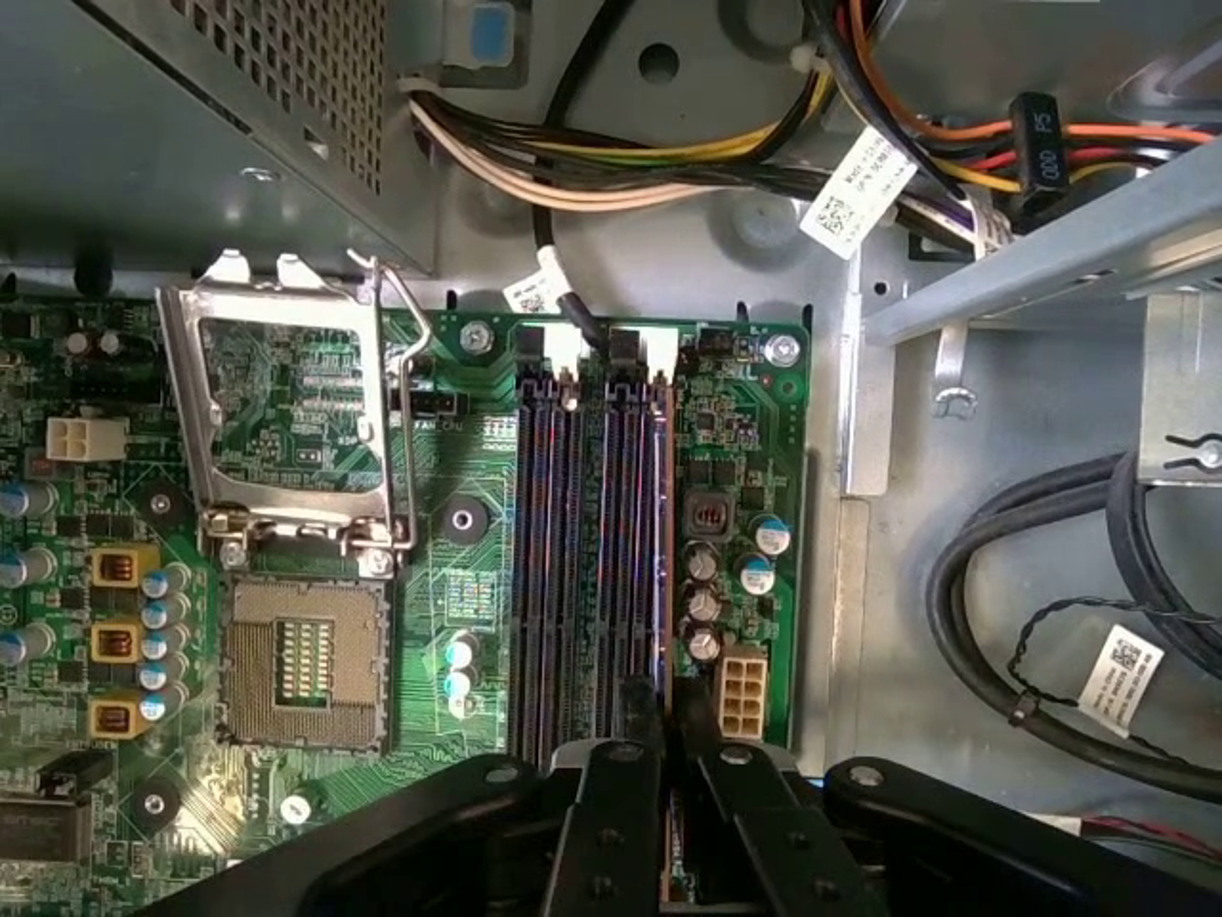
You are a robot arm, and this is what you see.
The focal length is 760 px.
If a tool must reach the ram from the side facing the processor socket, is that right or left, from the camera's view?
left
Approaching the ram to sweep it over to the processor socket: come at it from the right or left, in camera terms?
right
